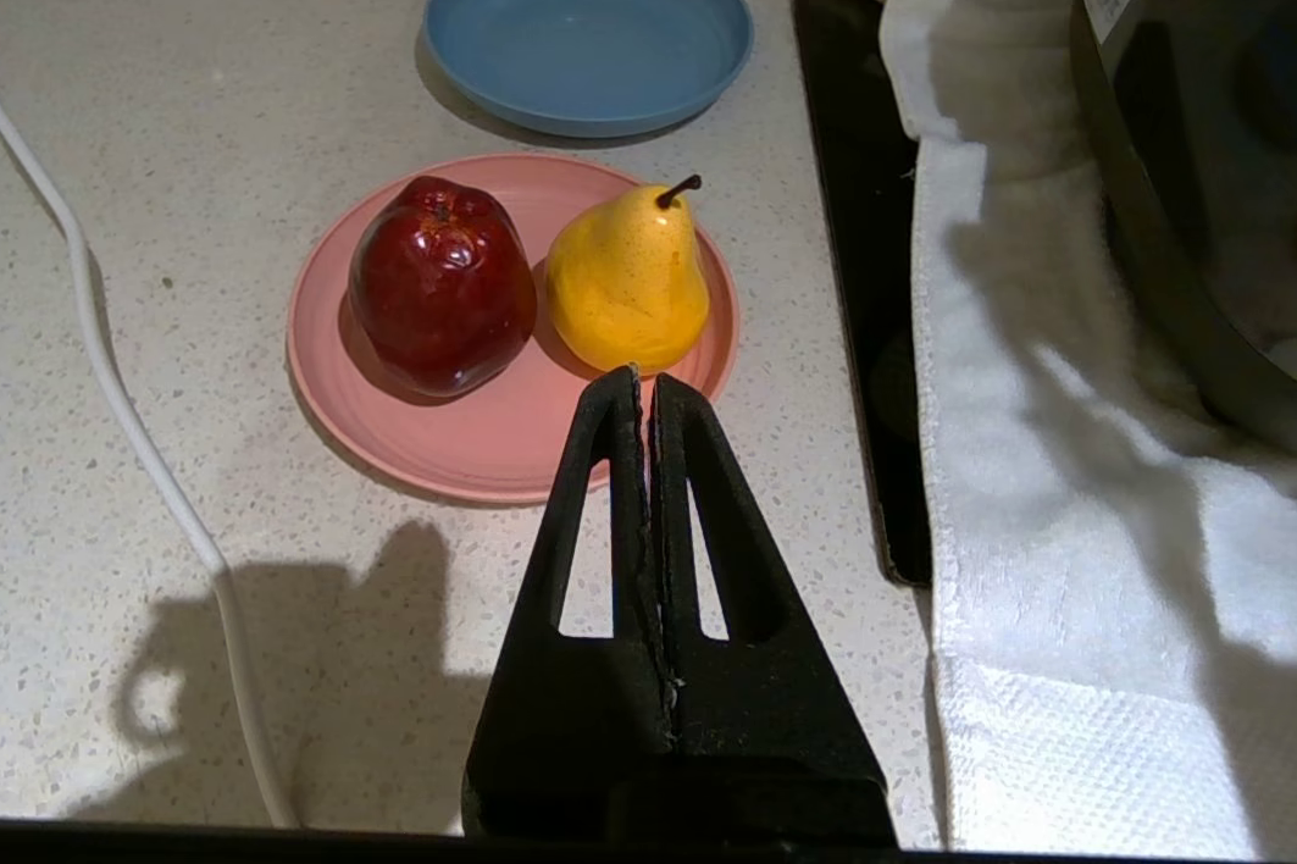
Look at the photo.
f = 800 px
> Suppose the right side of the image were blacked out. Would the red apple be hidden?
no
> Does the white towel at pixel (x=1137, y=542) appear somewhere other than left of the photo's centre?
yes
